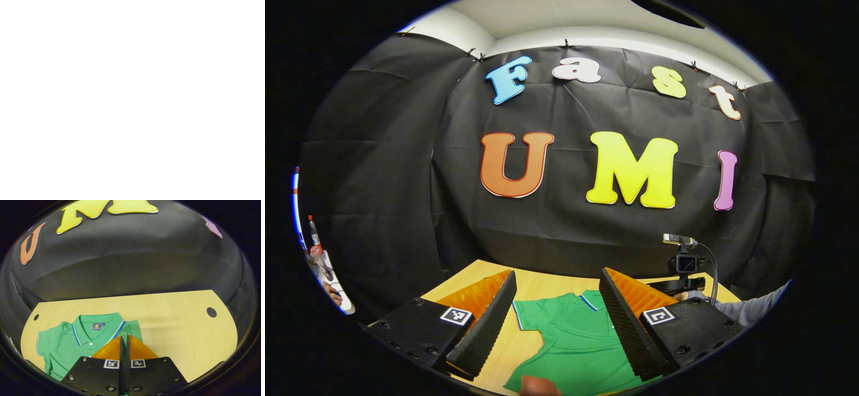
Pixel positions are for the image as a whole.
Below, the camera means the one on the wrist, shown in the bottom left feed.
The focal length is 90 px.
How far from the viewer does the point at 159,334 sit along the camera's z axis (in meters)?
0.20

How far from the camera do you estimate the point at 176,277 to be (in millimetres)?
289

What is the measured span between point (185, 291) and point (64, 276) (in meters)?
0.50

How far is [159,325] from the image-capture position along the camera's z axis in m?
0.23

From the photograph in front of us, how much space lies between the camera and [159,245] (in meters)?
0.19

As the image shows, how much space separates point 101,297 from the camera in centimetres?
34.2

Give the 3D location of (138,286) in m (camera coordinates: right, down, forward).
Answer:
(0.028, -0.048, 0.311)

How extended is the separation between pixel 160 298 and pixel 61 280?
39.5 cm

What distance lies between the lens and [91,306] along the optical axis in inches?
12.08

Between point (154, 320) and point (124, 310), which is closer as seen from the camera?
point (154, 320)

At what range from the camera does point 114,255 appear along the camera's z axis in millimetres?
216

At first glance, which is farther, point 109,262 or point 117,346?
point 109,262

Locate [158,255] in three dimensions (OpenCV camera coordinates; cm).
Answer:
(8.3, -14.3, 22.0)

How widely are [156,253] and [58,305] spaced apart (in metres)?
0.48

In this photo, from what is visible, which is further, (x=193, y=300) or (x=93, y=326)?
(x=193, y=300)

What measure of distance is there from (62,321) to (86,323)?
0.12 metres

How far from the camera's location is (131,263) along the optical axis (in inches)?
9.48
